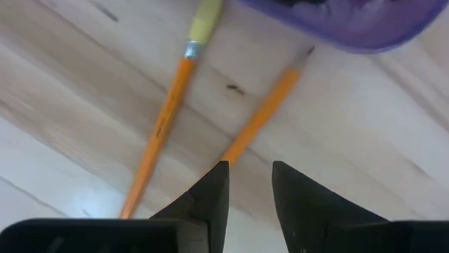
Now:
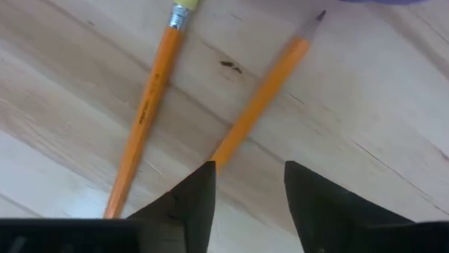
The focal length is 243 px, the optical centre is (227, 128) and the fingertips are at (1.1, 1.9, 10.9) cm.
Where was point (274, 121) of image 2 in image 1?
[271, 135]
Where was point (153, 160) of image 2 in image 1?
[164, 167]
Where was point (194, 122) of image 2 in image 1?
[202, 135]
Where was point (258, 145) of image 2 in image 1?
[257, 155]
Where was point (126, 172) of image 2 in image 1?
[143, 177]
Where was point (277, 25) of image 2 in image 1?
[273, 57]
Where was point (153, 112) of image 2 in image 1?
[168, 126]
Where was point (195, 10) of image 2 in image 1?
[206, 45]
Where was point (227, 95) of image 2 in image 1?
[231, 113]
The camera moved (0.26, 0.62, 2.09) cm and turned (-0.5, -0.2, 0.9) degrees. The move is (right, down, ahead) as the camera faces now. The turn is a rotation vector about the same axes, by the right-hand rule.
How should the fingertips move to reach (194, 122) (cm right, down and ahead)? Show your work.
In image 1: (202, 135)
Lens distortion: small
Corrected for the turn = (202, 135) rotated by (0.5, 0.2, -0.9) degrees = (203, 133)
Parallax in y = 133 - 122 = 11 px
Pixels from centre = 133 - 128 = 5 px
Depth = (focal length × move down - pixels from centre × move ahead) / parallax = (243 × 0.62 - 5 × 2.09) / 11 = (150.66 - 10.45) / 11 = 140.21 / 11 = 12.7 cm
Right of the camera = (x - centre x) × depth / focal length = (194 - 227) × 12.7 / 243 = -1.7 cm
Down from the camera = (y - centre y) × depth / focal length = (122 - 128) × 12.7 / 243 = -0.3 cm
Offset = (right, down, depth) - fingertips = (-1.7, -0.3, 12.7) - (1.1, 1.9, 10.9) = (-2.8, -2.2, 1.8) cm
Would closing now pinch that exact spot? no
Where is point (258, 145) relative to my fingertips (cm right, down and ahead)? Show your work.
In image 1: (257, 155)
Lens distortion: small
Corrected for the turn = (257, 155) rotated by (0.5, 0.2, -0.9) degrees = (258, 152)
Parallax in y = 152 - 145 = 7 px, too small to triangulate
Estimated depth ≈ 12.4 cm
Right of the camera = (x - centre x) × depth / focal length = (258 - 227) × 12.4 / 243 = 1.6 cm
Down from the camera = (y - centre y) × depth / focal length = (145 - 128) × 12.4 / 243 = 0.9 cm
Offset = (right, down, depth) - fingertips = (1.6, 0.9, 12.4) - (1.1, 1.9, 10.9) = (0.5, -1.0, 1.5) cm
Would closing now pinch that exact spot? no
